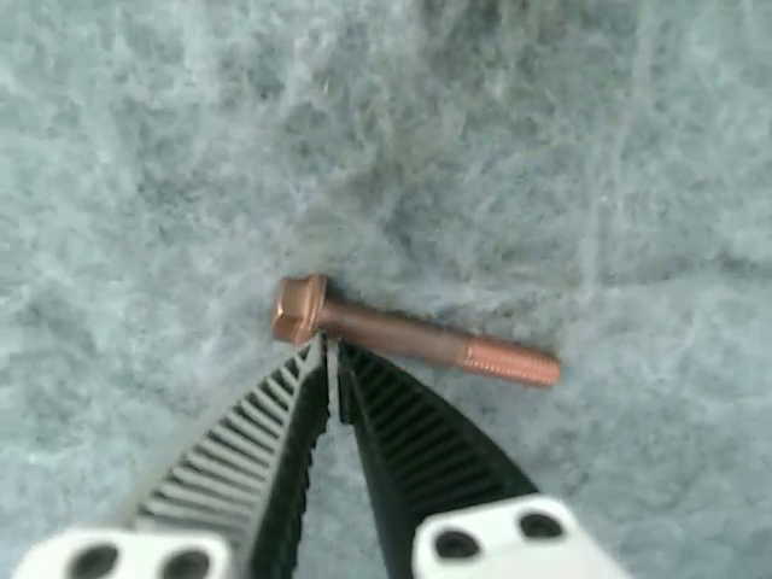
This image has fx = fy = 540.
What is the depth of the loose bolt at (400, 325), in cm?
13.4
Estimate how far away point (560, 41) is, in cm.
11.3
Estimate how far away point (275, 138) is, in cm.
11.8
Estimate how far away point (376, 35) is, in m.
0.111
